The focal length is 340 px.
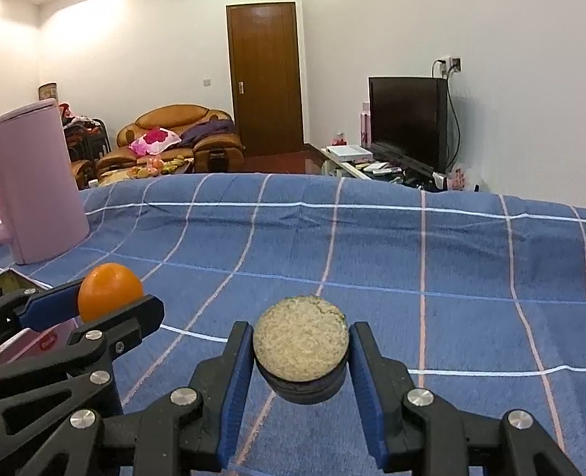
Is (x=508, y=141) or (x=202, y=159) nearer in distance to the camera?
(x=508, y=141)

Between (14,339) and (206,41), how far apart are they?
4.41m

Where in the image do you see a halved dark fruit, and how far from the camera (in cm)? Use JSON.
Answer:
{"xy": [300, 343], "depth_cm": 11.1}

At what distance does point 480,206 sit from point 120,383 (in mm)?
354

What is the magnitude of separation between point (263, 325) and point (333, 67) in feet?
11.30

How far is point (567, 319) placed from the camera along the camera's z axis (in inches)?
8.50

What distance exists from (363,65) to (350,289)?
2560mm

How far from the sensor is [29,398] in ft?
0.23

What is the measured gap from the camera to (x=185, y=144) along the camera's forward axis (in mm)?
3304

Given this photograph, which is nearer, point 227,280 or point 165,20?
point 227,280

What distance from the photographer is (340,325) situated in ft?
0.37

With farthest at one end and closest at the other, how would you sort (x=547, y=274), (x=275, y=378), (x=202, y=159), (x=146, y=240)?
1. (x=202, y=159)
2. (x=146, y=240)
3. (x=547, y=274)
4. (x=275, y=378)

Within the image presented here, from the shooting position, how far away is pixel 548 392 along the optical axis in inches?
6.19

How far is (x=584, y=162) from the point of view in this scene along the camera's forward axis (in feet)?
2.55

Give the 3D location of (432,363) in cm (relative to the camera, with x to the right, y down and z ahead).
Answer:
(9.4, 8.4, 20.6)

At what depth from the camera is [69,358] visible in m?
0.10

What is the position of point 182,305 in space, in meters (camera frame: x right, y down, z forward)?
(-0.098, 0.060, 0.287)

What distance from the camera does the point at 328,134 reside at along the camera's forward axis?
360.7 centimetres
